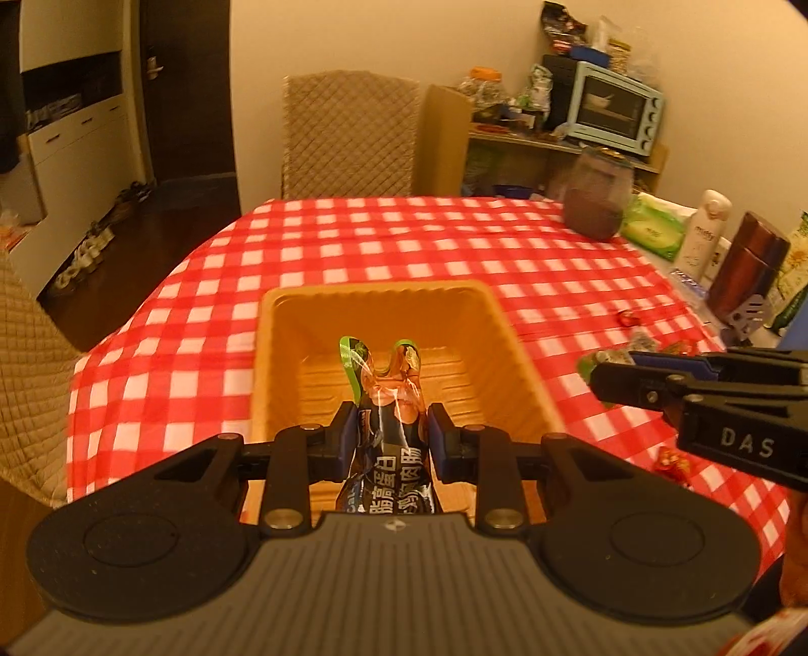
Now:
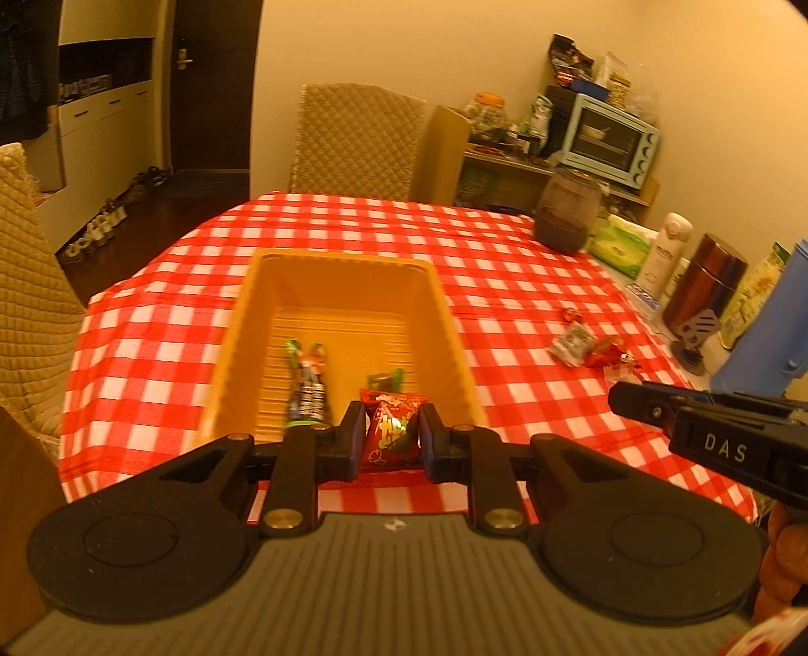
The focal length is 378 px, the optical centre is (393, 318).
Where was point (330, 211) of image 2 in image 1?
[338, 218]
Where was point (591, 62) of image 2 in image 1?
[584, 27]
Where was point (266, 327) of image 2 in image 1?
[294, 391]
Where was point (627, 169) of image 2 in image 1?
[635, 137]
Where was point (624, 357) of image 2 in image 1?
hidden
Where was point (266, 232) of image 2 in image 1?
[269, 255]
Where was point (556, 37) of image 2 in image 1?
[546, 4]
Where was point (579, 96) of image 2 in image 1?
[581, 64]
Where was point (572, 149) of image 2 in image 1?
[578, 120]
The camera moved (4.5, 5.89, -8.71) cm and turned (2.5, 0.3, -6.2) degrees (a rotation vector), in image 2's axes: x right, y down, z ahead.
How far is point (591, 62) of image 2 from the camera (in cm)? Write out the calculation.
Same point in image 1: (584, 27)
Lens distortion: too large to triangulate
Estimated depth ≈ 122.1 cm
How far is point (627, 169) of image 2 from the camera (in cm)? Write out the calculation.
Same point in image 1: (635, 137)
Lens distortion: too large to triangulate
Estimated depth ≈ 127.1 cm
